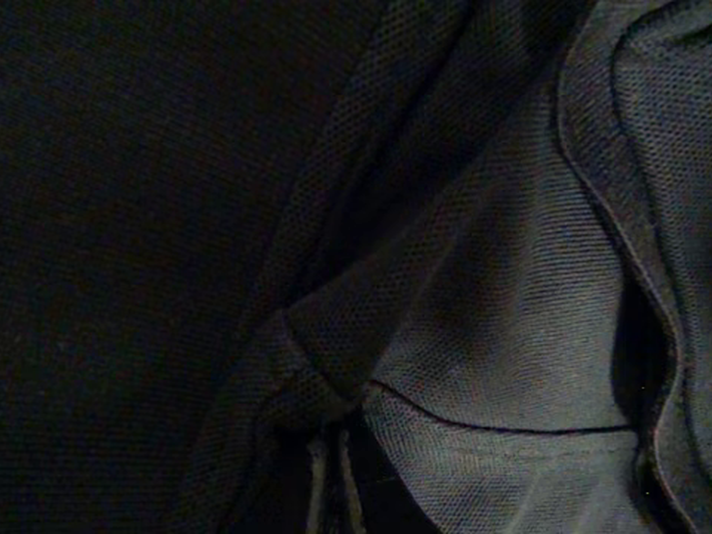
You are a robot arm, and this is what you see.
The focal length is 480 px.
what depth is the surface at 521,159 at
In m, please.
Roughly 0.093 meters.

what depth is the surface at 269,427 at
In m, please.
Roughly 0.082 meters.

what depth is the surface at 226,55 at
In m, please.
Roughly 0.074 meters.

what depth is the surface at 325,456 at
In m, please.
Roughly 0.076 meters.

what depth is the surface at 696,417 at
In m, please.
Roughly 0.132 meters.

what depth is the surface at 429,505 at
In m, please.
Roughly 0.105 meters.

